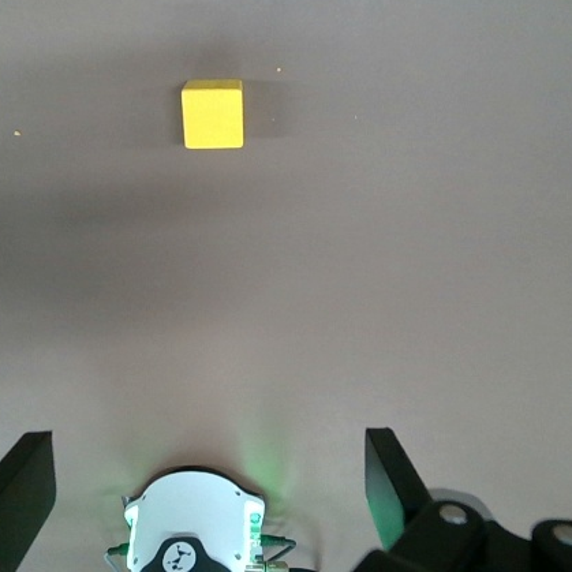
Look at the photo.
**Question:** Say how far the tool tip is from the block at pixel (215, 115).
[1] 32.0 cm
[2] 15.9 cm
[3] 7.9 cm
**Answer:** [1]

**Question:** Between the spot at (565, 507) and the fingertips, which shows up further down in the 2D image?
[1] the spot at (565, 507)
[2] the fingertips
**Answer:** [1]

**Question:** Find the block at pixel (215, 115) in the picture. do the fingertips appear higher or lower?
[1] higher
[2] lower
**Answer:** [2]

